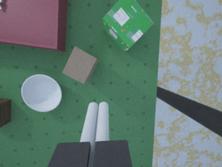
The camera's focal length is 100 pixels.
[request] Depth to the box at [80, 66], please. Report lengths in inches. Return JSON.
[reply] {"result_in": 8.5}
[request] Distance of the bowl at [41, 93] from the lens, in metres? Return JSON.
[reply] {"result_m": 0.292}
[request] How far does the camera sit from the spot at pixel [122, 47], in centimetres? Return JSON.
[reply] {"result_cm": 26.4}
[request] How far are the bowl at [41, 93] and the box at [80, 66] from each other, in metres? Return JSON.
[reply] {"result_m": 0.170}
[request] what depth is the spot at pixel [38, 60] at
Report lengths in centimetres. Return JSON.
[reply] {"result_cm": 27.9}
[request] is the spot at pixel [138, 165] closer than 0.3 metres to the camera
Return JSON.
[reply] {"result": false}
